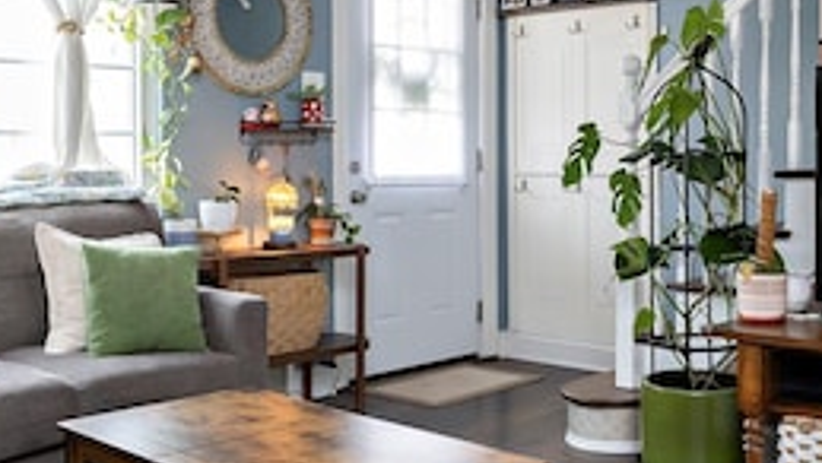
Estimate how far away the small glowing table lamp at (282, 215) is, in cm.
473.4
